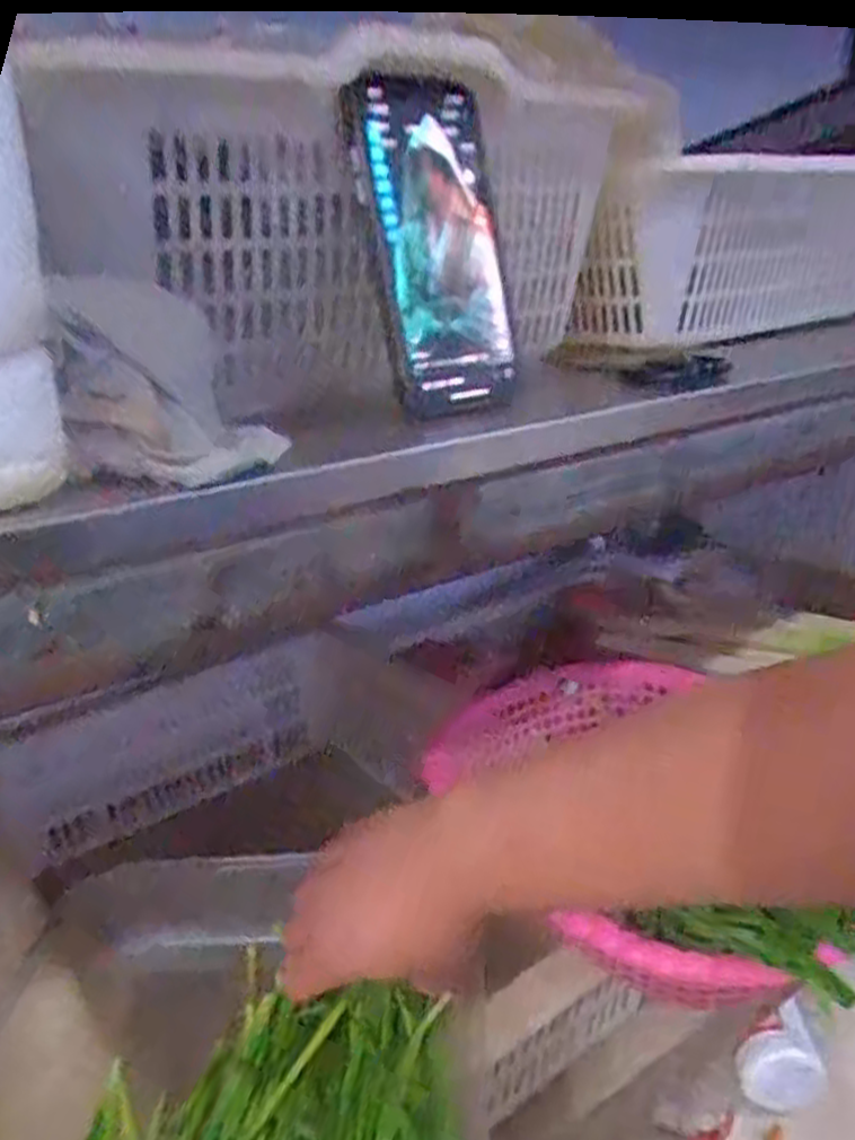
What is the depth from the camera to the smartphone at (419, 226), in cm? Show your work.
Edge pixels: (401, 75), (468, 409)
Real size across the view ~ 16.9 cm
Apparent size = sqrt((468 - 401)**2 + (409 - 75)**2) = 341 px
Focal length ~ 880 px
Depth = focal length * real size / apparent size = 880 * 16.9 / 341 = 43.6 cm
